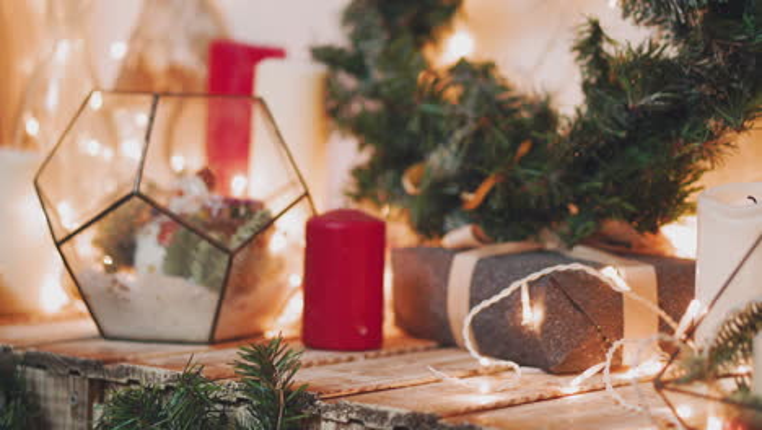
the white candle at [295, 119] - width: 0.065 m
sensor-to-red pillar candle at [232, 111] distance: 1.130 m
the brass terrarium frame at [162, 207]_width: 0.197 m
dist the brass terrarium frame at [162, 207] to the white candle at [295, 119]: 0.246 m
the geometric glass terrarium at [178, 215] width: 0.217 m
the geometric glass terrarium at [178, 215] camera distance: 1.021 m
